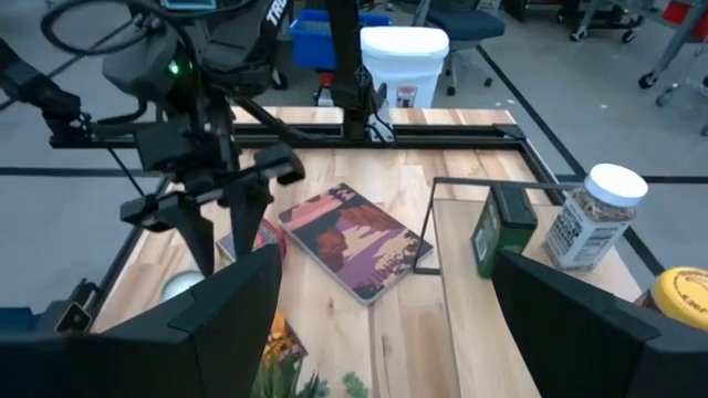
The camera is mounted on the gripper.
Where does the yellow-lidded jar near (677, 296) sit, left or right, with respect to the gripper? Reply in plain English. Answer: Compared with the jaws, the yellow-lidded jar near (677, 296) is off to the right.
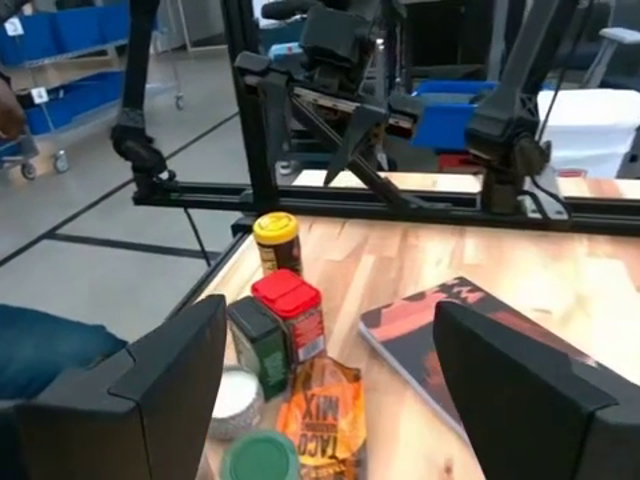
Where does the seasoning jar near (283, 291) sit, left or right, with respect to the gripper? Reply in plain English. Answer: Compared with the jaws, the seasoning jar near (283, 291) is off to the left.
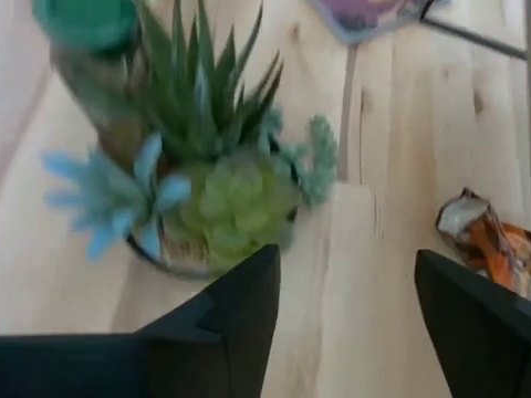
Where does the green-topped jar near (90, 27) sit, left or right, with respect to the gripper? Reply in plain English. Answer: Compared with the jaws, the green-topped jar near (90, 27) is off to the left.
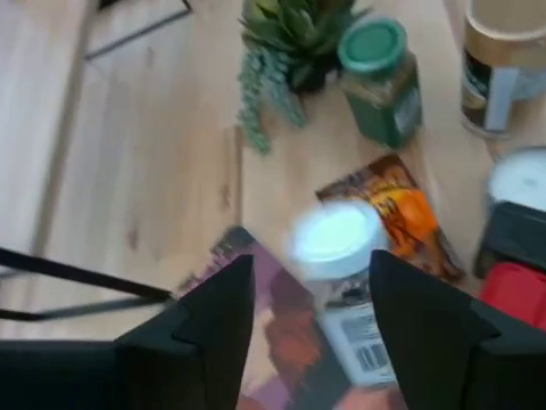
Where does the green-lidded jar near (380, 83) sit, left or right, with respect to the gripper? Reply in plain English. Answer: Compared with the jaws, the green-lidded jar near (380, 83) is off to the right.
